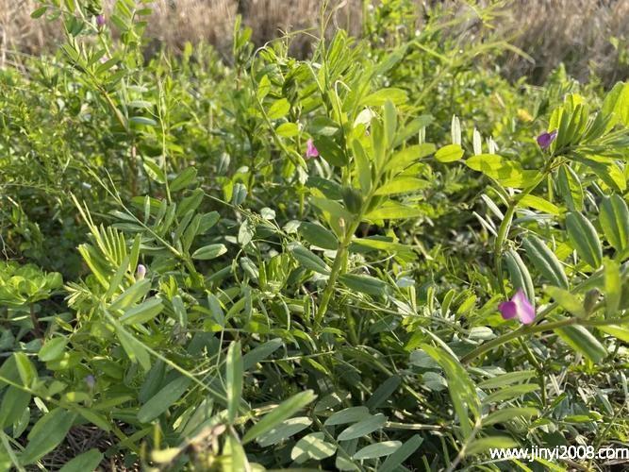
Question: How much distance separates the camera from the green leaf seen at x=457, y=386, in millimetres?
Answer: 322 mm.

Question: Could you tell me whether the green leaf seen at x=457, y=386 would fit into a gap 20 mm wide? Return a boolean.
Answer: True

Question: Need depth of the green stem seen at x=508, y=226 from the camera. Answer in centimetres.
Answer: 38.0 cm.

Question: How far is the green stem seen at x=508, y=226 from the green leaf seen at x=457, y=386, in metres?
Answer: 0.084 m.

